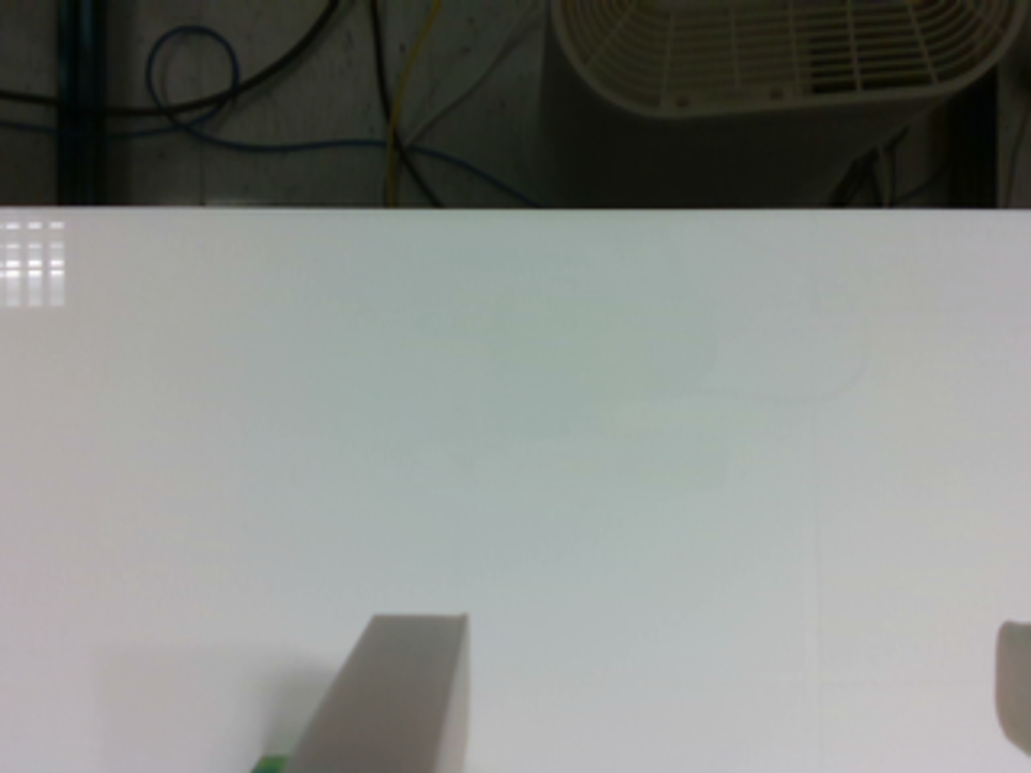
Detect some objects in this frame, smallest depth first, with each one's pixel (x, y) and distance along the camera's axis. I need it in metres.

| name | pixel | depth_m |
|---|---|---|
| black cable | [278, 66] | 1.250 |
| black cable | [868, 165] | 1.308 |

